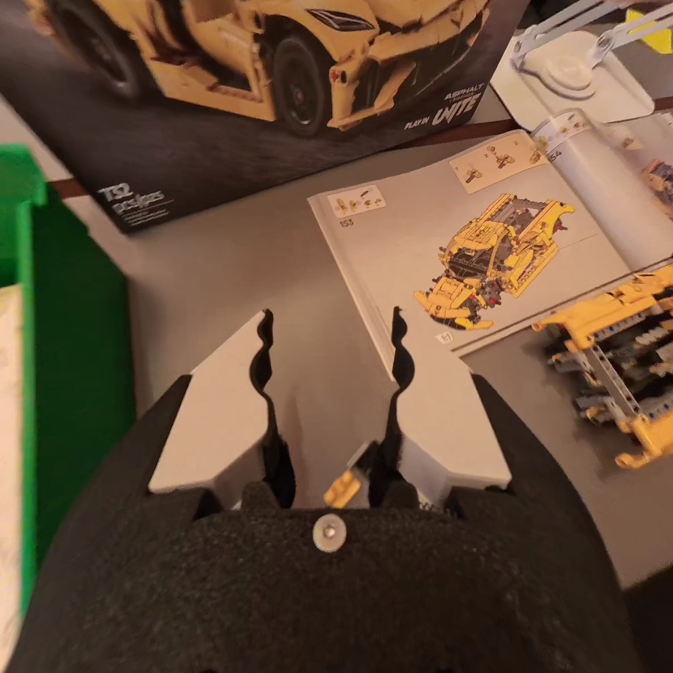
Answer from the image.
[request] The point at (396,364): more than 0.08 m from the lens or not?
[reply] yes
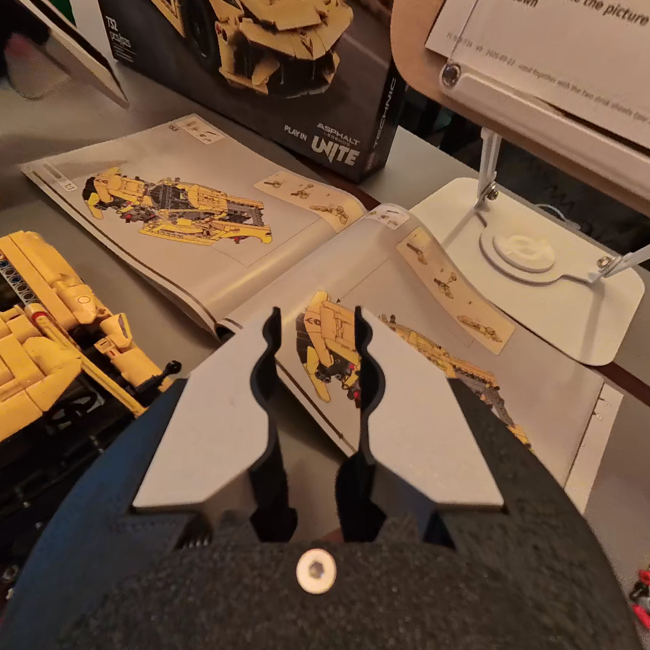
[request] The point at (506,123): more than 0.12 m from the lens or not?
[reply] yes
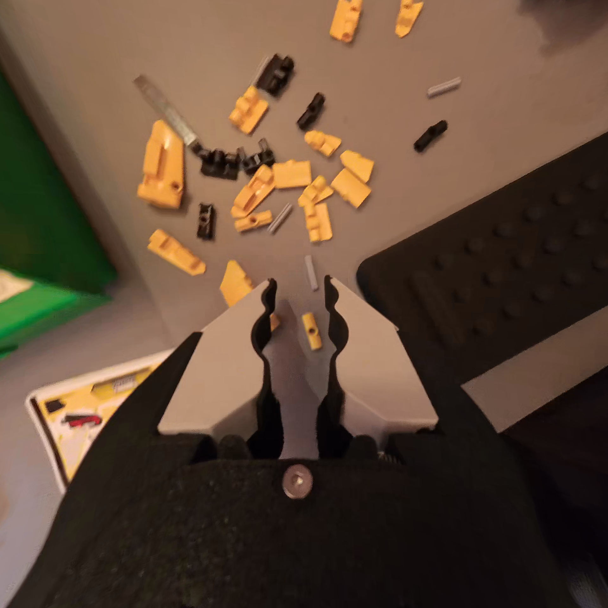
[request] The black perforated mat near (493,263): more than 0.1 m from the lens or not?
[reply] yes
